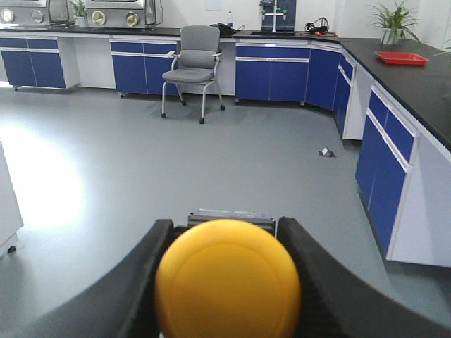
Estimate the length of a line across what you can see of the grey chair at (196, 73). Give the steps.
Real size ≈ 54.1 cm
Opposite edges: (163, 73), (216, 74)
Apparent size = √((216 − 163)² + (74 − 73)²) = 53 px
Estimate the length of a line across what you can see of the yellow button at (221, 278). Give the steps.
Real size ≈ 3.6 cm
Opposite edges: (155, 278), (299, 278)
Apparent size = 299 − 155 = 144 px
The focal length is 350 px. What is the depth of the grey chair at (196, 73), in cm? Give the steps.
Distance from the camera = focal length × real size ÷ apparent size = 350 × 54.1 ÷ 53 = 357.3 cm
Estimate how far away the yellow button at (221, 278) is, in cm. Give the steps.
Distance from the camera = focal length × real size ÷ apparent size = 350 × 3.6 ÷ 144 = 8.8 cm
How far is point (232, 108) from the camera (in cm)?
388.8
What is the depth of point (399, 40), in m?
3.267
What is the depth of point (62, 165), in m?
2.573
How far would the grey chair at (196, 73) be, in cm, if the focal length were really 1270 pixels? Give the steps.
Distance from the camera = focal length × real size ÷ apparent size = 1270 × 54.1 ÷ 53 = 1296.4 cm
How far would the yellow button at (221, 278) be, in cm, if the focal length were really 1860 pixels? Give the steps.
Distance from the camera = focal length × real size ÷ apparent size = 1860 × 3.6 ÷ 144 = 46.5 cm
